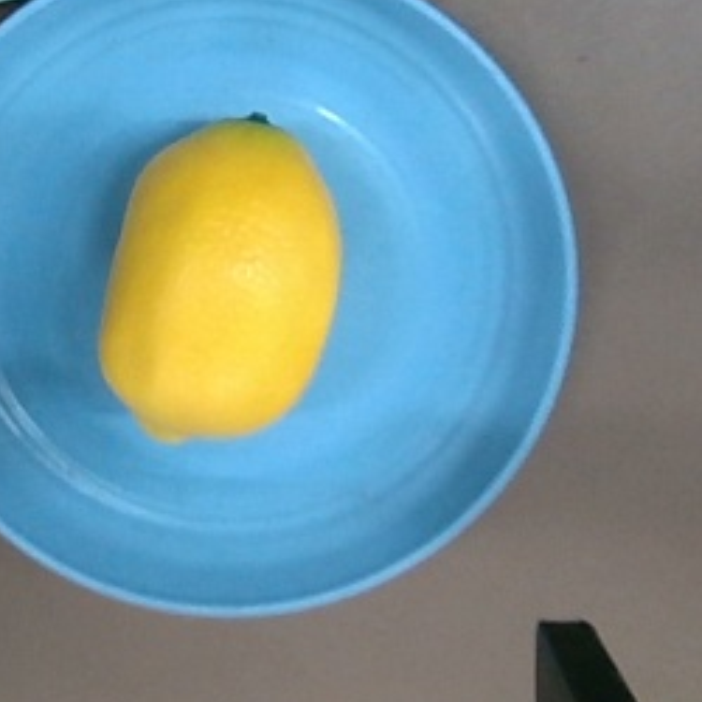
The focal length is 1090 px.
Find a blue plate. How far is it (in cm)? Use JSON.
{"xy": [475, 383], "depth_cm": 33.5}
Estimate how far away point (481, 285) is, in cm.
33.1
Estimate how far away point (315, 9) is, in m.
0.310
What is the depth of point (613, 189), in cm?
33.8
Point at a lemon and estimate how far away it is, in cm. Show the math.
Pixel: (220, 273)
Endpoints: (181, 441), (268, 124)
Size in pixels = √((268 − 181)² + (441 − 124)²) = 329 px
True size ≈ 8.7 cm
Distance from the camera = focal length × true size ÷ size in pixels = 1090 × 8.7 ÷ 329 = 28.8 cm
